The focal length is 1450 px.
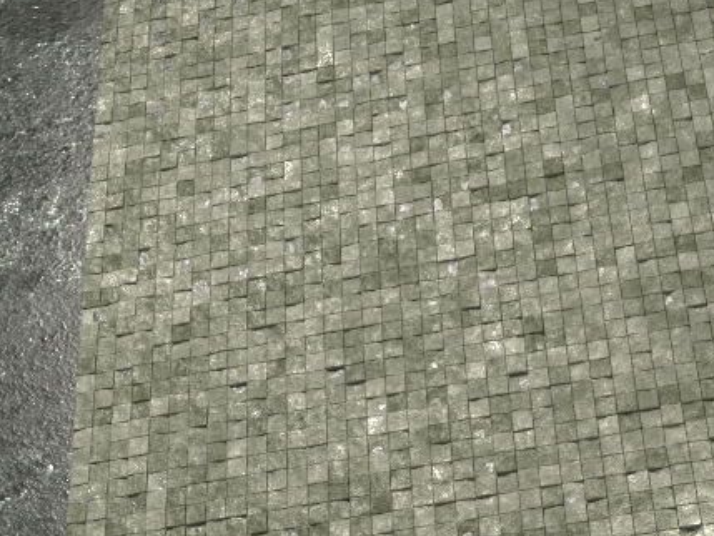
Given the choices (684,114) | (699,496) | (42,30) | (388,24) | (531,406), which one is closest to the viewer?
(699,496)

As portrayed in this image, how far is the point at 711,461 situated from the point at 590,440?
12 centimetres

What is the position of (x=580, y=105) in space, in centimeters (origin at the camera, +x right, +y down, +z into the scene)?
(24, -18, 156)

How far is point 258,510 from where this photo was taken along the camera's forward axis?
1.43 m

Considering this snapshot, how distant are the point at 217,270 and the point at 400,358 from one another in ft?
0.79

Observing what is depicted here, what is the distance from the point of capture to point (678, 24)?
1581 mm

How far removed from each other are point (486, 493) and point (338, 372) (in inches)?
8.3

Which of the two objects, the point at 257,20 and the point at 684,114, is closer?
the point at 684,114

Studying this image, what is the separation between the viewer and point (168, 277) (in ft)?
5.24

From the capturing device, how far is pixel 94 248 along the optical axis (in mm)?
1642

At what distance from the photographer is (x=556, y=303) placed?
144 cm

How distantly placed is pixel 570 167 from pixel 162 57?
529 mm

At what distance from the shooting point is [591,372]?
4.58 ft

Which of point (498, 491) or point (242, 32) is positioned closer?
point (498, 491)

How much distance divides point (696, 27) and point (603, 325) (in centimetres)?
38

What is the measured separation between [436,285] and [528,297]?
0.10m

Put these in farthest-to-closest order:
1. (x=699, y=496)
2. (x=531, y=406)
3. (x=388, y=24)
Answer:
(x=388, y=24)
(x=531, y=406)
(x=699, y=496)

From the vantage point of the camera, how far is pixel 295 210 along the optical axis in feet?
5.23

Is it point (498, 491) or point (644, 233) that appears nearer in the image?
point (498, 491)

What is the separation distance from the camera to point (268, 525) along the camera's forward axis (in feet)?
4.64

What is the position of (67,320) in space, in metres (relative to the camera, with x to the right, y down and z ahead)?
(-0.30, 0.06, 1.61)

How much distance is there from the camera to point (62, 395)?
1559mm

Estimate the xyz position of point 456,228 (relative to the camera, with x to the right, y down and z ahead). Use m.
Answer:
(0.11, -0.04, 1.52)
